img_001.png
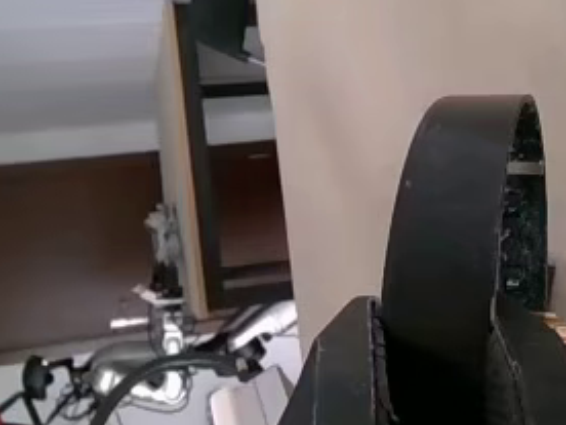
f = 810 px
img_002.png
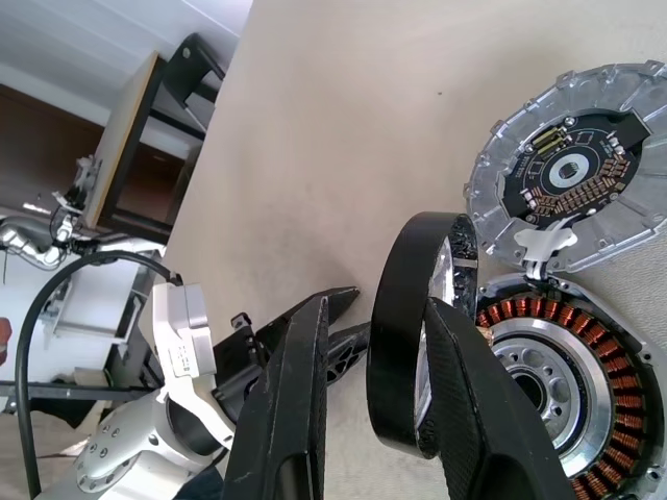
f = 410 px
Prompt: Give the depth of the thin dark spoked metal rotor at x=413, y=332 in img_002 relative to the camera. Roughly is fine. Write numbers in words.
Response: Ninety-four millimetres.

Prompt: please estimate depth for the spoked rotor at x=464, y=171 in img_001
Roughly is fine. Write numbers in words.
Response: Ninety-seven millimetres.

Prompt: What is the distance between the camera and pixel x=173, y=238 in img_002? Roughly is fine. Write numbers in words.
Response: Six hundred forty-two millimetres.

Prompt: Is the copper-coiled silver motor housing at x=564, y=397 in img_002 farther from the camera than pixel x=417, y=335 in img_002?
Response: Yes.

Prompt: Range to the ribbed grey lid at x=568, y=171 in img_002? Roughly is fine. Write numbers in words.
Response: One hundred sixty-nine millimetres.

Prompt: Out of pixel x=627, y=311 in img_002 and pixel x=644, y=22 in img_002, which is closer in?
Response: Pixel x=627, y=311 in img_002.

